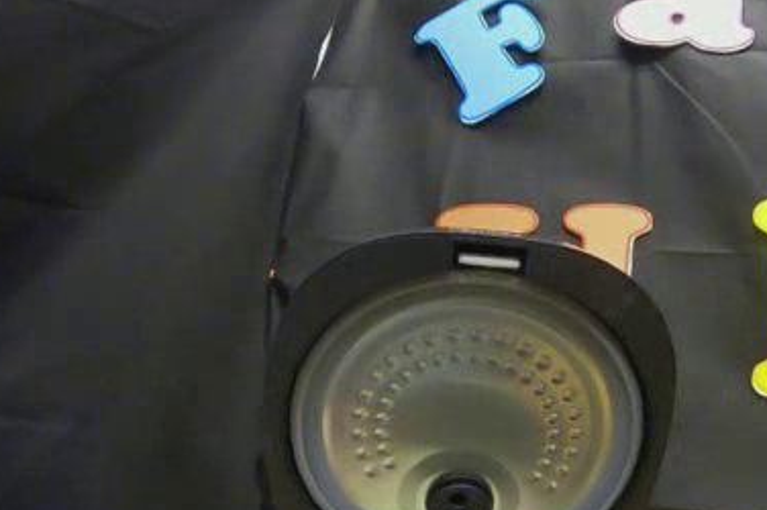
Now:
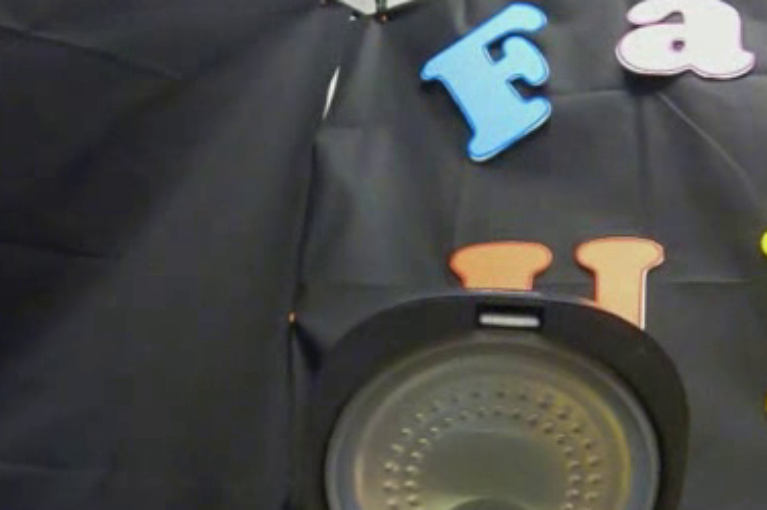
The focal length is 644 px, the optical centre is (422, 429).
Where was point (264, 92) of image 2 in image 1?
[254, 51]
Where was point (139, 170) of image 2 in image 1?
[124, 122]
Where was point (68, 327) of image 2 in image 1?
[43, 279]
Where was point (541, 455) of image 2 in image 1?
[519, 407]
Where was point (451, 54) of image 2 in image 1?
[446, 18]
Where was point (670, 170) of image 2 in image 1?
[662, 139]
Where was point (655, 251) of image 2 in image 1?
[644, 219]
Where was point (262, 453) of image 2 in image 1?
[235, 412]
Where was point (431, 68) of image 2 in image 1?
[425, 31]
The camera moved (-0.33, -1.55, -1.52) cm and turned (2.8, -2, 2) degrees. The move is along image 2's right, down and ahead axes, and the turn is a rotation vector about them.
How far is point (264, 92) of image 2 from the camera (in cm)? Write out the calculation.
Same point in image 1: (254, 51)
Lens distortion: too large to triangulate
Depth ≈ 98.2 cm
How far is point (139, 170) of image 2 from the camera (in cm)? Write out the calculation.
Same point in image 1: (124, 122)
Lens distortion: too large to triangulate
Depth ≈ 82.7 cm
